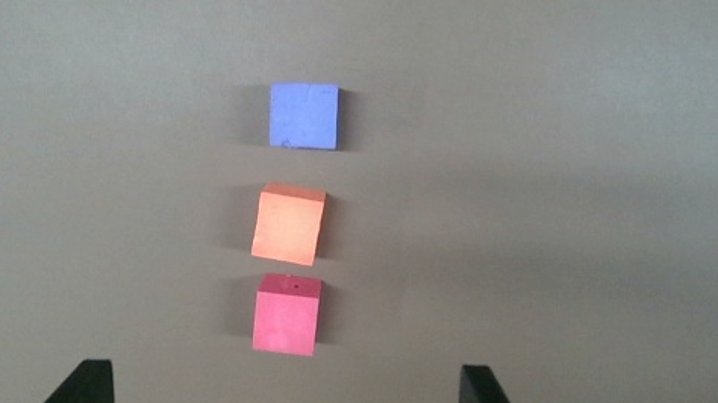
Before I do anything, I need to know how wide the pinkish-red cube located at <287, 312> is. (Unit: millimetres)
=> Roughly 61 millimetres
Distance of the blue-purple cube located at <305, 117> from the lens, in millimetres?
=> Roughly 543 millimetres
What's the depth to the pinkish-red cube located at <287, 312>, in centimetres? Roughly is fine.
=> Roughly 57 centimetres
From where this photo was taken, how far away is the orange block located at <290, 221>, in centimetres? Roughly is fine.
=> Roughly 56 centimetres
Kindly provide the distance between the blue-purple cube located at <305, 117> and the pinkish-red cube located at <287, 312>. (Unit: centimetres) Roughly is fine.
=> Roughly 19 centimetres
